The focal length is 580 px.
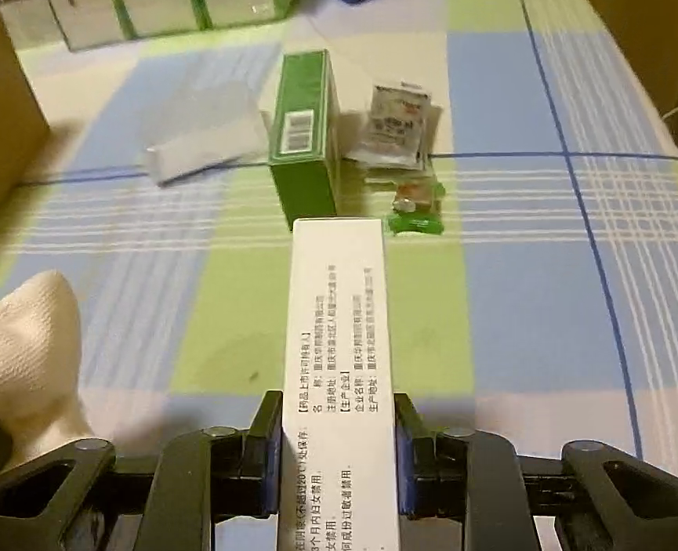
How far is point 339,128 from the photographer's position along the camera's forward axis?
0.41 m

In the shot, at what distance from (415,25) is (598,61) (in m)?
0.17

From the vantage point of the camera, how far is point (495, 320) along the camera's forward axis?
11.44 inches

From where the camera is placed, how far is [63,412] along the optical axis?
18.6 cm

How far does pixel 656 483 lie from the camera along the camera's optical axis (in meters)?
0.07

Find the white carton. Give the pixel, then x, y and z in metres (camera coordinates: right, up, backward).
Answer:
(338, 350), at (0.000, -0.017, -0.132)

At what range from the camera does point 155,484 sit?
7.9 centimetres

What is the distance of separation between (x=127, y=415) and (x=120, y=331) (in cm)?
5.6

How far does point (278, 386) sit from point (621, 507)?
225 millimetres

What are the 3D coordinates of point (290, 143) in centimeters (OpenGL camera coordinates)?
(-2.7, 7.2, -31.6)

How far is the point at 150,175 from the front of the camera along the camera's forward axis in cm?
40.5

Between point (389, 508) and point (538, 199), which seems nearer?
point (389, 508)

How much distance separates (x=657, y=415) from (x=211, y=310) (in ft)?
0.78

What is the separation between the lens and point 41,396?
0.18m

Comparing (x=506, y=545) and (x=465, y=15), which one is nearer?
(x=506, y=545)

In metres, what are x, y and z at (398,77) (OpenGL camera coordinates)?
(0.047, 0.157, -0.446)

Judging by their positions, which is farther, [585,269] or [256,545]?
[585,269]

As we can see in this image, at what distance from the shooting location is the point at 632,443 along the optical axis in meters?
0.23
